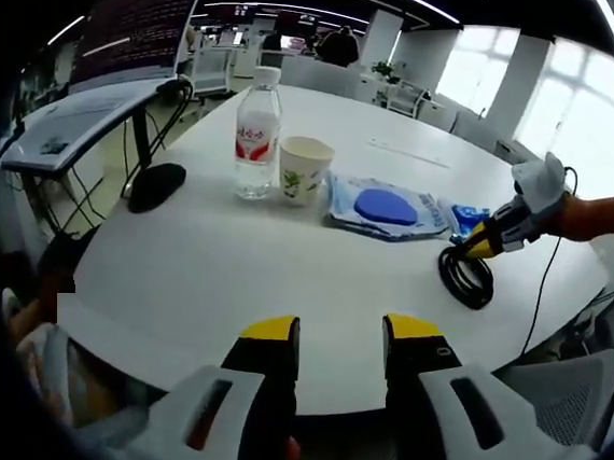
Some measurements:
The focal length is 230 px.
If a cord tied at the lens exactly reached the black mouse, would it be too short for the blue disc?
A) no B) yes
B
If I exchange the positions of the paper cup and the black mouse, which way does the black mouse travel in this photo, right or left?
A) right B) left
A
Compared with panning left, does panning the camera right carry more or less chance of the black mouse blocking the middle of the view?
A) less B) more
A
